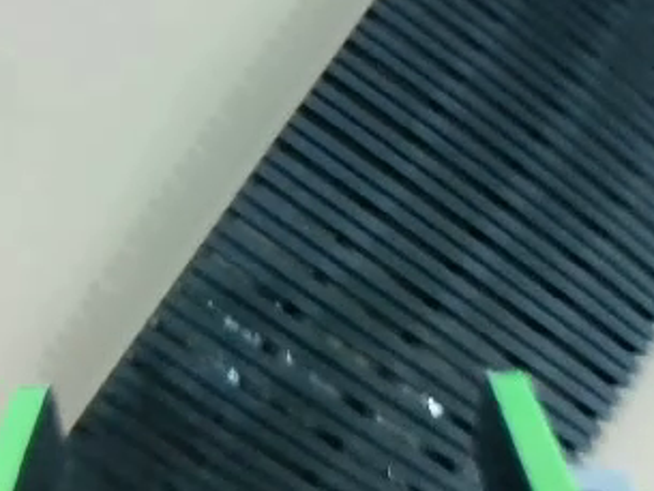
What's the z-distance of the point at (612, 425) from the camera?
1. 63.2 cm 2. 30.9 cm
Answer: 2
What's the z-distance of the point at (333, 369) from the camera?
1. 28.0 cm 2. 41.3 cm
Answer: 1
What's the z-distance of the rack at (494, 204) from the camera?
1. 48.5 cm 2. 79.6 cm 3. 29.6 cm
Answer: 3
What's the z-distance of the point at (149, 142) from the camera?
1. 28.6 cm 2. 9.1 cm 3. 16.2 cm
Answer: 1
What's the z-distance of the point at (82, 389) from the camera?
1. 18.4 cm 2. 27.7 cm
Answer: 2
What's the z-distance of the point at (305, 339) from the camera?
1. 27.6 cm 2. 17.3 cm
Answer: 1
